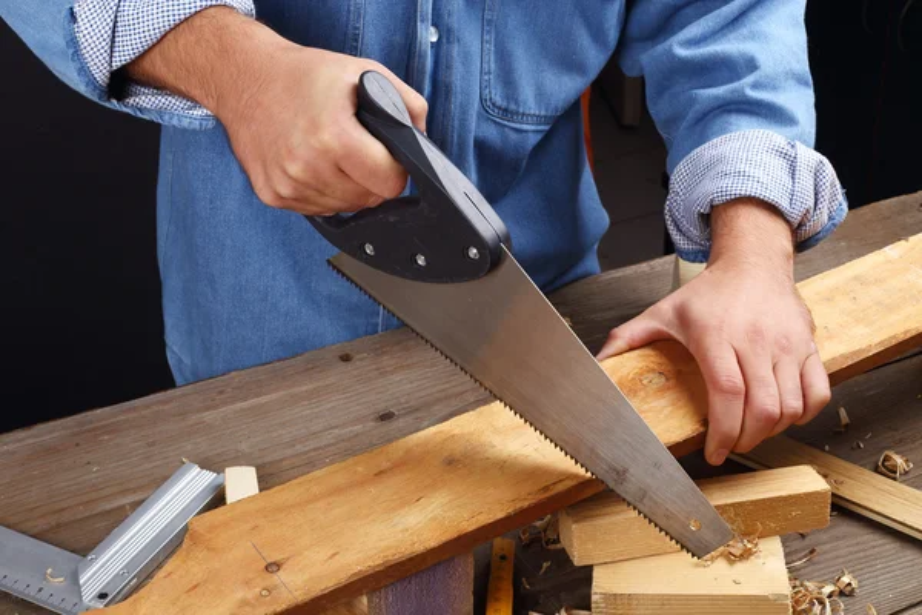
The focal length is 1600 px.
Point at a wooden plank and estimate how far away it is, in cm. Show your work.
Position in the image: (729, 497)
Edges: (563, 537), (827, 494)
Apparent span = sqrt((827 - 563)**2 + (537 - 494)**2) = 267 px
Physical span ~ 18.0 cm
Depth = focal length * physical span / apparent span = 1600 * 18.0 / 267 = 107.9 cm
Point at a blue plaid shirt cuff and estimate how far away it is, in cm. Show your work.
Position in the image: (752, 180)
Edges: (667, 197), (838, 182)
Apparent span = sqrt((838 - 667)**2 + (197 - 182)**2) = 172 px
Physical span ~ 13.0 cm
Depth = focal length * physical span / apparent span = 1600 * 13.0 / 172 = 120.9 cm
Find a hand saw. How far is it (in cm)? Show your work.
Position in the image: (503, 325)
Edges: (360, 80), (706, 551)
Apparent span = sqrt((706 - 360)**2 + (551 - 80)**2) = 584 px
Physical span ~ 38.7 cm
Depth = focal length * physical span / apparent span = 1600 * 38.7 / 584 = 106.0 cm
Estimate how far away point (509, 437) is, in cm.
110.1
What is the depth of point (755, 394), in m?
1.11
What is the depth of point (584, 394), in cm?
106.5
